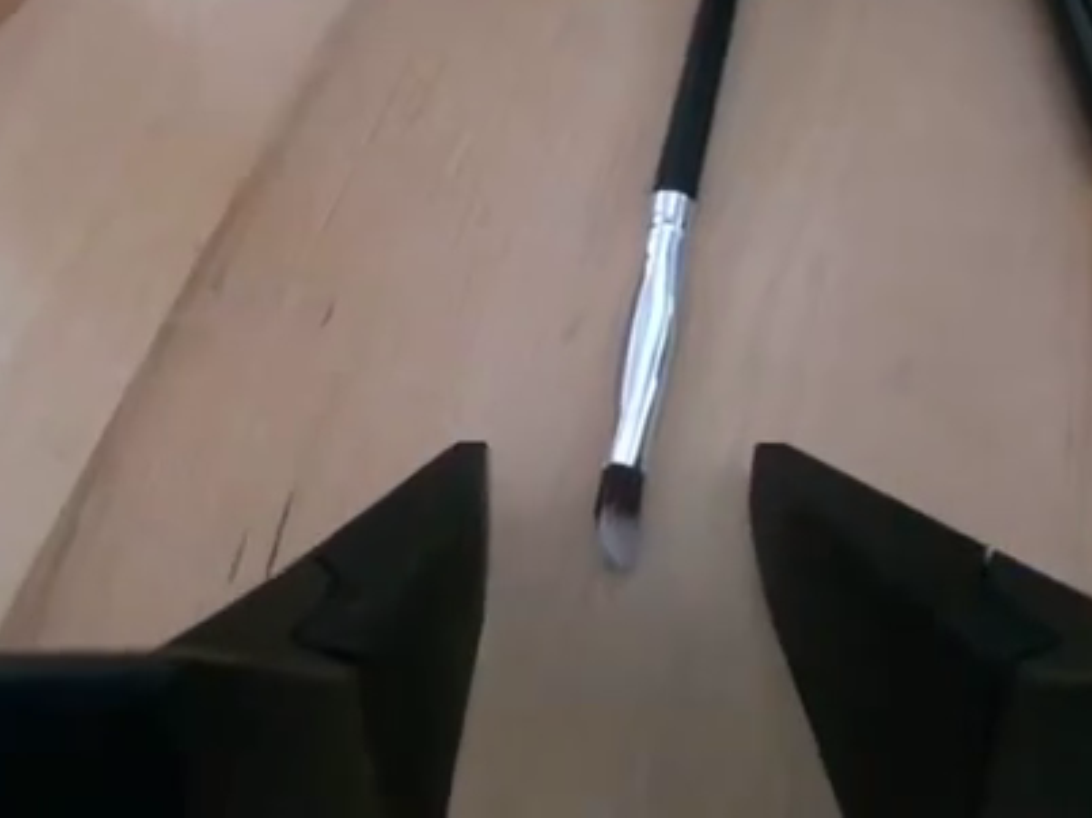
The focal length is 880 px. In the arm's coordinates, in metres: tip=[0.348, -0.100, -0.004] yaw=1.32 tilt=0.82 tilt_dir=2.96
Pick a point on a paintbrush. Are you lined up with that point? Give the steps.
Paintbrush: at (637, 436)
Going straight down, the gripper lands at: (626, 499)
Offset right in the image ≈ 0.002 m
Offset up in the image ≈ 0.009 m
Image right, in the arm's axes = (cos(yaw), sin(yaw)) = (cos(1.32), sin(1.32)) = (0.248, 0.969)
Image up, in the arm's axes = (-sin(yaw), cos(yaw)) = (-0.969, 0.248)
Move = offset right × image right + offset up × image up = 0.002 × (0.248, 0.969) + 0.009 × (-0.969, 0.248) = (-0.008, 0.004) m
New position = tip + move = (0.348, -0.100) + (-0.008, 0.004) = (0.340, -0.096) m
Distance to move = √((-0.008)² + 0.004²) = 0.009 m
Lined up (within 0.02 m)? 0.009 < 0.02, so yes
